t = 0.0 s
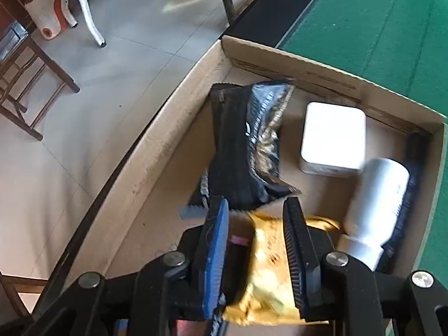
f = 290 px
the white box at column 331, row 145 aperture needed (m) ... 0.05
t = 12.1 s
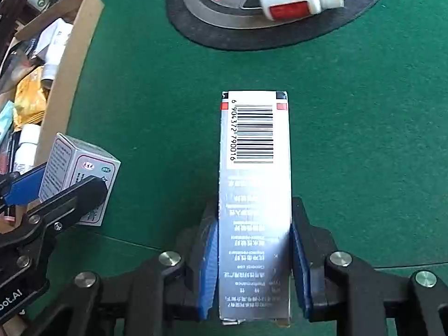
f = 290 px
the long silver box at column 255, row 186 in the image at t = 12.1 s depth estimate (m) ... 0.10
